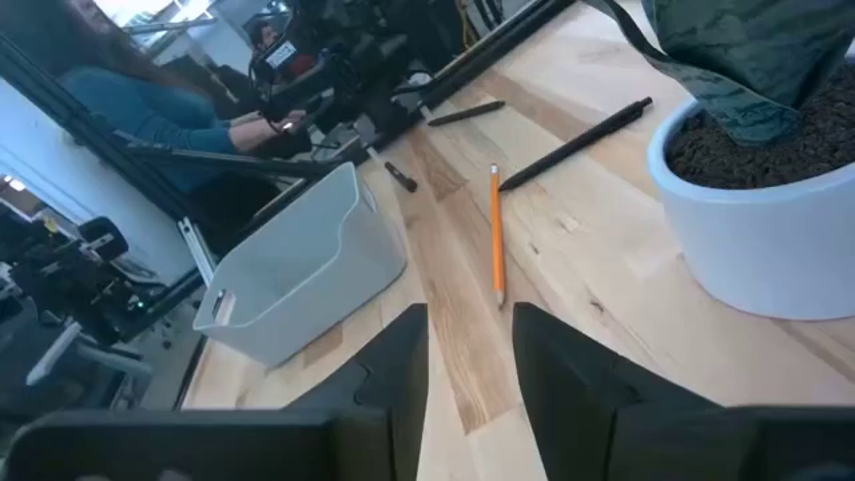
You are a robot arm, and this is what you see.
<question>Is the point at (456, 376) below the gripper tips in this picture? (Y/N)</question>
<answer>Y</answer>
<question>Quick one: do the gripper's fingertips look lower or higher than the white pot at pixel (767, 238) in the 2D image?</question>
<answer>lower</answer>
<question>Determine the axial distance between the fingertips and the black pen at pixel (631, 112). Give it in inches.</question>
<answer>11.1 inches</answer>
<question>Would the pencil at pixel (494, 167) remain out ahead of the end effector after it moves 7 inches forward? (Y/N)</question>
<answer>Y</answer>
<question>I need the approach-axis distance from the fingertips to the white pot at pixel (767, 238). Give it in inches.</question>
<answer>2.3 inches</answer>
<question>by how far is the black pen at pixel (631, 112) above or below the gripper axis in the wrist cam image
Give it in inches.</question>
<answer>up by 1.2 inches</answer>
